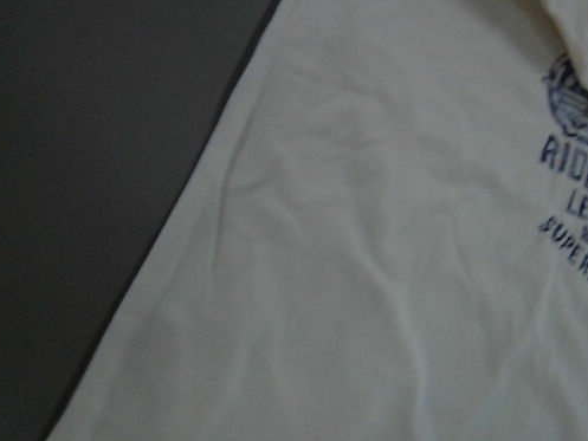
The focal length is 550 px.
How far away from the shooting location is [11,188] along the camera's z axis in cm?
18.2

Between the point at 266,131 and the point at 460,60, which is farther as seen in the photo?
the point at 460,60

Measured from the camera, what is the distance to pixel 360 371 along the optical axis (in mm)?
209

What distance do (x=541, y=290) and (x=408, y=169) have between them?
0.081 meters

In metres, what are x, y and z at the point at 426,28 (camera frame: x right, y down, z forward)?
(0.058, -0.084, 0.238)

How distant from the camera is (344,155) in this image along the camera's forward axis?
21.9cm

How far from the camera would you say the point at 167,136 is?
0.651 ft

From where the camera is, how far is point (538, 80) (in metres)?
0.255

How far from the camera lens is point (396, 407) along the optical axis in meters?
0.210

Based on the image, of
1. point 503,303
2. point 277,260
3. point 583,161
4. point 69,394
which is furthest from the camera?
point 583,161

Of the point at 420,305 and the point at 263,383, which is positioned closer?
the point at 263,383

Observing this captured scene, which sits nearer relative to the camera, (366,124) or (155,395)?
(155,395)

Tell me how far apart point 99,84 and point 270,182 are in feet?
0.223

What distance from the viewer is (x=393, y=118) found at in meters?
0.227

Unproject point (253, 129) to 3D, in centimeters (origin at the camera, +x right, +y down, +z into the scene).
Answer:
(-1.5, -3.4, 20.8)

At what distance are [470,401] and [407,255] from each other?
64mm

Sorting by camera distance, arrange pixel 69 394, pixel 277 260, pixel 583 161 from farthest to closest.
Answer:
pixel 583 161 → pixel 277 260 → pixel 69 394

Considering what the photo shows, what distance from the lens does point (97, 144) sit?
0.191 meters

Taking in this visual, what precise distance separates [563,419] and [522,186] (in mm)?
103

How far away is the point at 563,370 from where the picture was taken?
23.6 cm

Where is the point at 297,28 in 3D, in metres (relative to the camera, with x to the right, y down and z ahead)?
(0.001, -0.076, 0.219)

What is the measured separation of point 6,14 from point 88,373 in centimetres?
12.1
